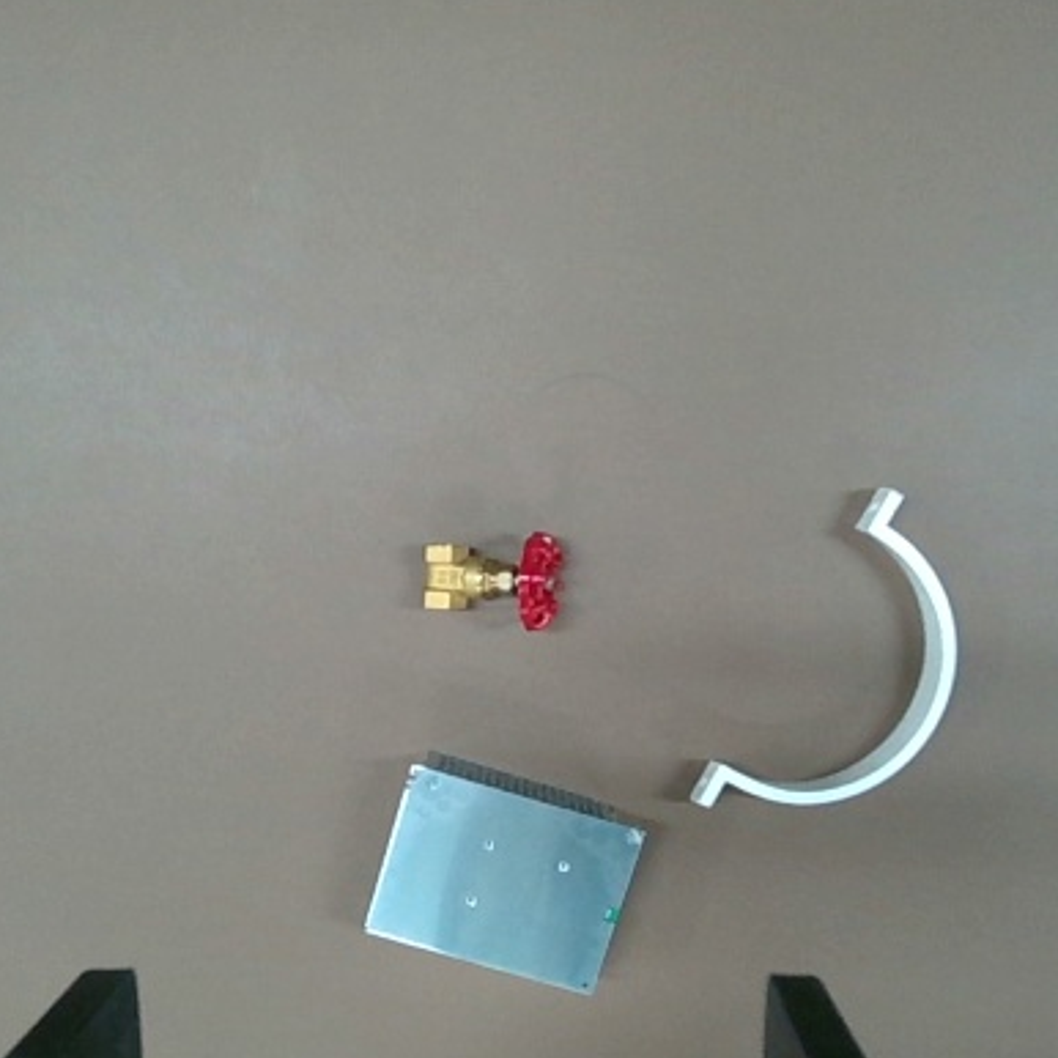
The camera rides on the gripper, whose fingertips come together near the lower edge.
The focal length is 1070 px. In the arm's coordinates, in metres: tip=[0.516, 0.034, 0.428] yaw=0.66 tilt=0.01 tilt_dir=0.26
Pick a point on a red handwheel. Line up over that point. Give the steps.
Red handwheel: at (544, 557)
Spot straight below the gripper: (497, 672)
Gap right in the picture ≈ 0.026 m
Gap up in the picture ≈ 0.065 m
Picture right, in the arm's axes = (cos(yaw), sin(yaw)) = (cos(0.66), sin(0.66)) = (0.790, 0.613)
Picture up, in the arm's axes = (-sin(yaw), cos(yaw)) = (-0.613, 0.790)
Move = gap right × picture right + gap up × picture up = 0.026 × (0.790, 0.613) + 0.065 × (-0.613, 0.790) = (-0.019, 0.067) m
New position = tip + move = (0.516, 0.034) + (-0.019, 0.067) = (0.497, 0.101) m
Distance to move = √((-0.019)² + 0.067²) = 0.070 m
Already lined up (within 0.02 m)? 0.070 ≥ 0.02, so no
